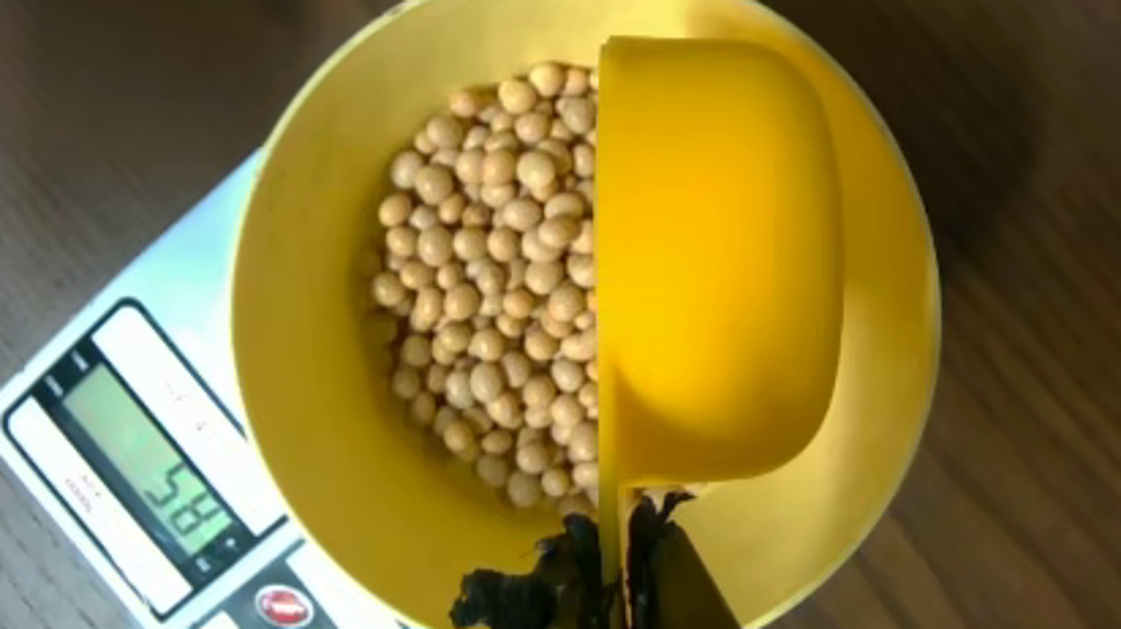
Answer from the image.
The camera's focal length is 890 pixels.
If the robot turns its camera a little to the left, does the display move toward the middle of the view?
yes
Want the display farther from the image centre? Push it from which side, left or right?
right
